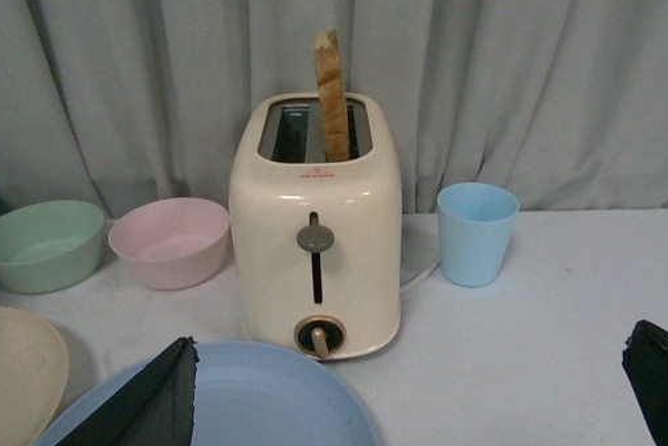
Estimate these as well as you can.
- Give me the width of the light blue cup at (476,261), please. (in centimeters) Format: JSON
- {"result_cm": 6.6}
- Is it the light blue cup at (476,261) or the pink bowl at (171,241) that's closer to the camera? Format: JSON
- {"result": "light blue cup"}
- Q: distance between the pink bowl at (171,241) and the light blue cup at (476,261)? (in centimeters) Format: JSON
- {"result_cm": 32.8}
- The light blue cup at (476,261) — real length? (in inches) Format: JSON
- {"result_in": 4.1}
